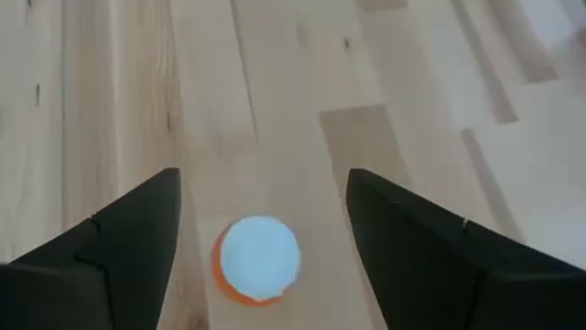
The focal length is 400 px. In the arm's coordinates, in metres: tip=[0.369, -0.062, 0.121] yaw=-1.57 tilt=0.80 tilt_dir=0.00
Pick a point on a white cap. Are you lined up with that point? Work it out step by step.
White cap: pixel (260, 248)
Going straight down, the gripper lands at: (266, 209)
Offset right in the picture ≈ -0.002 m
Offset up in the picture ≈ -0.012 m
Picture right, in the arm's axes = (cos(yaw), sin(yaw)) = (cos(-1.57), sin(-1.57)) = (0.001, -1.000)
Picture up, in the arm's axes = (-sin(yaw), cos(yaw)) = (1.000, 0.001)
Move = offset right × picture right + offset up × picture up = -0.002 × (0.001, -1.000) + (-0.012) × (1.000, 0.001) = (-0.012, 0.002) m
Target = tip + move = (0.369, -0.062) + (-0.012, 0.002) = (0.357, -0.060) m
Length of the move = √((-0.012)² + 0.002²) = 0.012 m
Lined up (within 0.02 m)? 0.012 < 0.02, so yes
